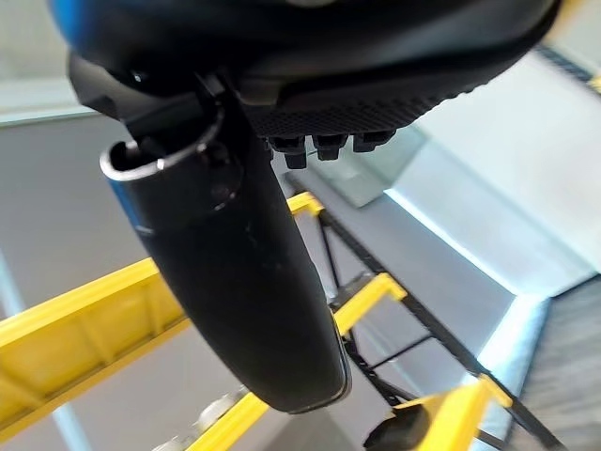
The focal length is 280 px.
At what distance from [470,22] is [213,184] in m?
0.049

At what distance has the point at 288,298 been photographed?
0.232ft

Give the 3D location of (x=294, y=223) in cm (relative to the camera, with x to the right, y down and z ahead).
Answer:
(-0.1, -0.2, 7.2)

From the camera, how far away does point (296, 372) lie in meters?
0.084

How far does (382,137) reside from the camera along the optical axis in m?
0.088

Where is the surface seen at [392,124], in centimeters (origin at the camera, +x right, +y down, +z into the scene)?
(2.2, -2.5, 6.6)

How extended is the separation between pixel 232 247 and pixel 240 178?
0.015 meters

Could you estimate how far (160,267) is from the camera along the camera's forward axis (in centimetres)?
6.3

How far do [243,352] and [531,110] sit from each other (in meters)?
1.991

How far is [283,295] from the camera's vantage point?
70 millimetres

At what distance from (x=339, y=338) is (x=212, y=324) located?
45 millimetres

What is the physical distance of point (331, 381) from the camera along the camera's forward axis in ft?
0.297

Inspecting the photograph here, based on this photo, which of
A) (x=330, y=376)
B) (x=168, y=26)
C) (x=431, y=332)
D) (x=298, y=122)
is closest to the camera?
(x=168, y=26)

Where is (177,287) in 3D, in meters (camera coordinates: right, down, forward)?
(-0.027, 0.013, 0.064)

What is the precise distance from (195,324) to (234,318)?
0.033 ft

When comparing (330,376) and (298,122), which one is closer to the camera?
(298,122)

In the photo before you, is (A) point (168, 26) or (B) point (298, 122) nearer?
(A) point (168, 26)

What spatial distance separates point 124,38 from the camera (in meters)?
0.042

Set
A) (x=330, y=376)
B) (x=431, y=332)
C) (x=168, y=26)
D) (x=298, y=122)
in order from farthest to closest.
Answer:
(x=431, y=332)
(x=330, y=376)
(x=298, y=122)
(x=168, y=26)

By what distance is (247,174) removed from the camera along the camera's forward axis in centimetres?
6.0

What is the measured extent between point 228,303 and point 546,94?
197.8 centimetres

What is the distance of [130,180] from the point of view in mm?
52

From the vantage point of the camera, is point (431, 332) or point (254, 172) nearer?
point (254, 172)
